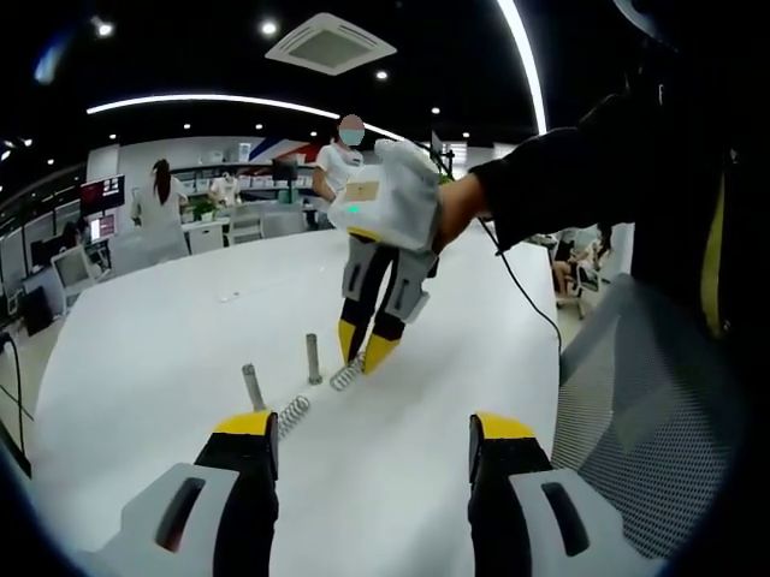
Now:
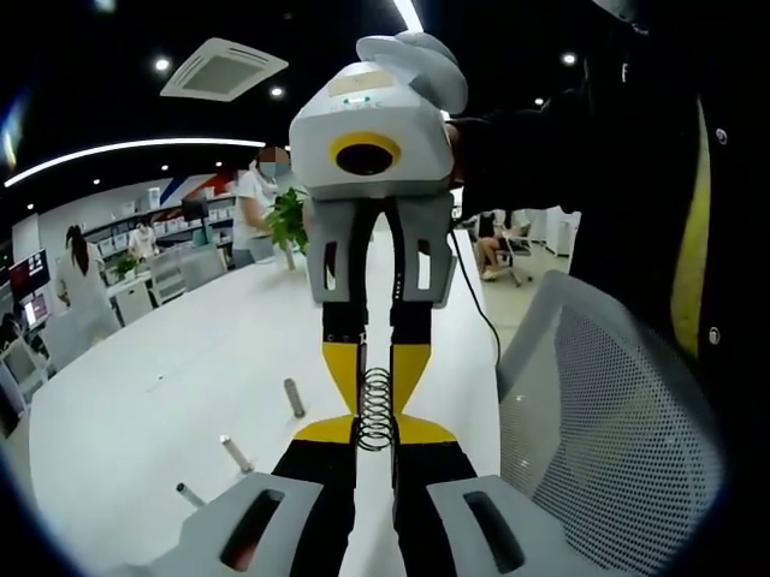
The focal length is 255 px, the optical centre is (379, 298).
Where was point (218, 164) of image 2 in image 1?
[313, 133]
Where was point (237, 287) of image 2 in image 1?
[323, 243]
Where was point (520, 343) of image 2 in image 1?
[585, 335]
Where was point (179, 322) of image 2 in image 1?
[261, 258]
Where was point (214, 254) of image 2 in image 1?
[298, 215]
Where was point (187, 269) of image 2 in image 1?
[267, 223]
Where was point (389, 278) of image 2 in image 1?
[471, 267]
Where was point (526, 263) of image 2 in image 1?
[592, 299]
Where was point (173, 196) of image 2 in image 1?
[264, 155]
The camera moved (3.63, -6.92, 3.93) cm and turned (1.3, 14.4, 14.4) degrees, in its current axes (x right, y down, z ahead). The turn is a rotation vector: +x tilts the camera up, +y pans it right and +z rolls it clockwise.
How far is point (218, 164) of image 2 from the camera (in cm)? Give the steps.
In image 1: (313, 133)
Lens distortion: too large to triangulate
Estimated depth ≈ 453.2 cm
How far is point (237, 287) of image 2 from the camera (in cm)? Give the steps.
In image 1: (323, 243)
Lens distortion: too large to triangulate
Estimated depth ≈ 90.7 cm
